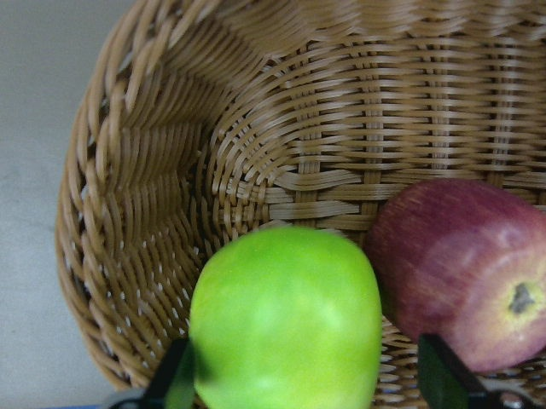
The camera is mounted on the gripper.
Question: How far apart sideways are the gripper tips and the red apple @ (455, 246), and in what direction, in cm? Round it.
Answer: right: 6 centimeters

